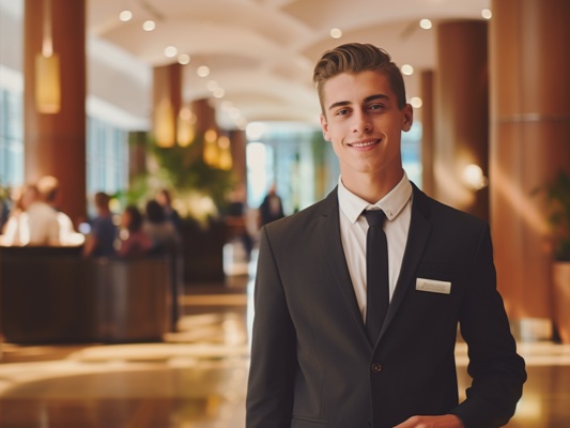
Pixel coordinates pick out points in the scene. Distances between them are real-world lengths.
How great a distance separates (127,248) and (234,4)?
8722mm

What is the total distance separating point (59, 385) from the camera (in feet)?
25.8

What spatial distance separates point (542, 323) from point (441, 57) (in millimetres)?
8902

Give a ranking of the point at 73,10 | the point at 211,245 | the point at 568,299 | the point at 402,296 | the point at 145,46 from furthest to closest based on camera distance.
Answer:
the point at 145,46 → the point at 211,245 → the point at 73,10 → the point at 568,299 → the point at 402,296

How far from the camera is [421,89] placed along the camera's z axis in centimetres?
2431

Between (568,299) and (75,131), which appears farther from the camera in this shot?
(75,131)

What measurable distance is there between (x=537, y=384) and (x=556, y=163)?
315 cm

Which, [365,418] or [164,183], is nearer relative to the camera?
[365,418]

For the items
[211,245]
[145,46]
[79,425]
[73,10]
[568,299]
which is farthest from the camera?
[145,46]

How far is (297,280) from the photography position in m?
1.98

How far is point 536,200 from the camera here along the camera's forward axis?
10147 mm

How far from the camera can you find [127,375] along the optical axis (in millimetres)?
8287

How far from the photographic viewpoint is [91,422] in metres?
6.45

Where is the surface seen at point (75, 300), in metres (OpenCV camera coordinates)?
(-2.11, 0.87, 10.20)

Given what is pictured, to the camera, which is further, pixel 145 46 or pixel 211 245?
pixel 145 46

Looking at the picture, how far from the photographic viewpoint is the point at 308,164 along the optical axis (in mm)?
49772

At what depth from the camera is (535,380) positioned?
782cm

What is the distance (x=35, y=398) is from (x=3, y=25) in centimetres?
1320

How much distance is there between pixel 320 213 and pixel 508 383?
0.50m

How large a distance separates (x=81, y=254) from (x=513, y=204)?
4.59 meters

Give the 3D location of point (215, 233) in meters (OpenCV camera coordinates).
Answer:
(-1.21, 0.34, 17.61)

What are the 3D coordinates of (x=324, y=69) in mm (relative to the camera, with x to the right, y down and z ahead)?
(78, -284, 1979)

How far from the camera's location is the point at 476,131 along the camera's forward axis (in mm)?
17967
